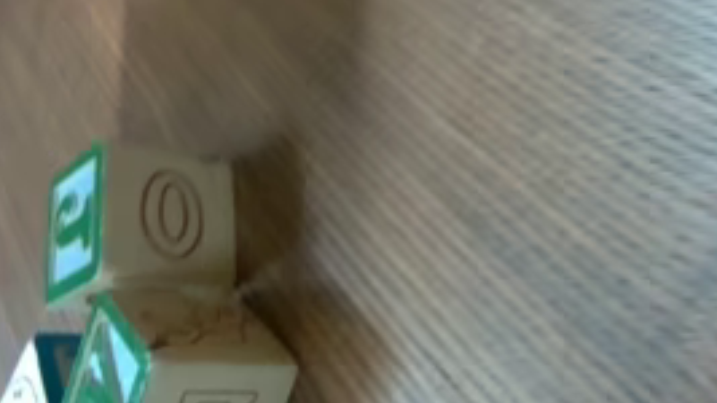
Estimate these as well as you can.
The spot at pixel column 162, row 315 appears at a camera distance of 0.17 metres.
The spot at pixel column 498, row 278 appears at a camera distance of 0.13 metres.
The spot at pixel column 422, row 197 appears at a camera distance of 0.15 metres.
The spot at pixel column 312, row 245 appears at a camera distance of 0.17 metres.
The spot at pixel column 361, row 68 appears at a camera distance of 0.17 metres.
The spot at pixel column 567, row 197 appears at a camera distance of 0.12 metres.
